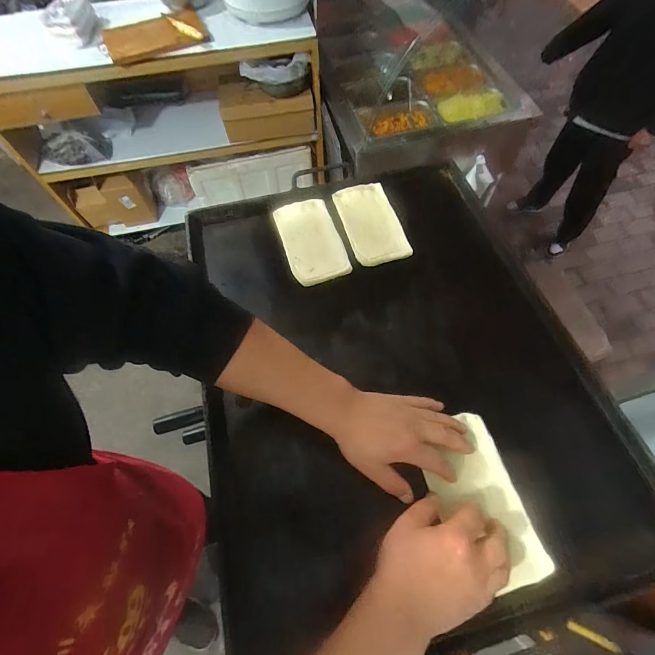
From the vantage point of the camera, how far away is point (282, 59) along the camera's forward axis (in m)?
1.08

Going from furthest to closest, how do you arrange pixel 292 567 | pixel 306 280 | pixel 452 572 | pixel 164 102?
pixel 164 102 > pixel 306 280 > pixel 292 567 > pixel 452 572

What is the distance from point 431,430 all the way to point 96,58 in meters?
1.35

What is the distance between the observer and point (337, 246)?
0.56 metres

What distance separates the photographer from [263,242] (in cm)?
60.9

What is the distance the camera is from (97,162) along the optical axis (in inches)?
51.88

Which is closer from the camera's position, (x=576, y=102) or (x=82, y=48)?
(x=82, y=48)

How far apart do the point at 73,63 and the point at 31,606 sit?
1367mm

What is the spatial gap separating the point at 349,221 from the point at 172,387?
1100 millimetres

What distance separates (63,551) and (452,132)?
1.49 m

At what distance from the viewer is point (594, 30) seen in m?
1.53

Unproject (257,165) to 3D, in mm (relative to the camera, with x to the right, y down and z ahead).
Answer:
(-291, -672, 1444)

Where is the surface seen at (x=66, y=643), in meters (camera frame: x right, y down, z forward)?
(-0.205, 0.248, 0.273)

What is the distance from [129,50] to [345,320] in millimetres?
1068

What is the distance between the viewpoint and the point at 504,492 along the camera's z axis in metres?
0.40

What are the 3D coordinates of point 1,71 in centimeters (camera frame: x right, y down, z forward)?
(-100.5, -78.9, 107.5)

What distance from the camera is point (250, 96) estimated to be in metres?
1.18

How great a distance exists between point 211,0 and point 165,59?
1.009 ft

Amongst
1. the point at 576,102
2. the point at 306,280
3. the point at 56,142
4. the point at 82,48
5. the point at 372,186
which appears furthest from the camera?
the point at 576,102

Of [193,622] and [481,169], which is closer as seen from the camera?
[193,622]

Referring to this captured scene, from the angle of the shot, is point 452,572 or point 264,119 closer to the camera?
point 452,572

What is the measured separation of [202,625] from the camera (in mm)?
1073

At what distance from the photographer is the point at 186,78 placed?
1231mm
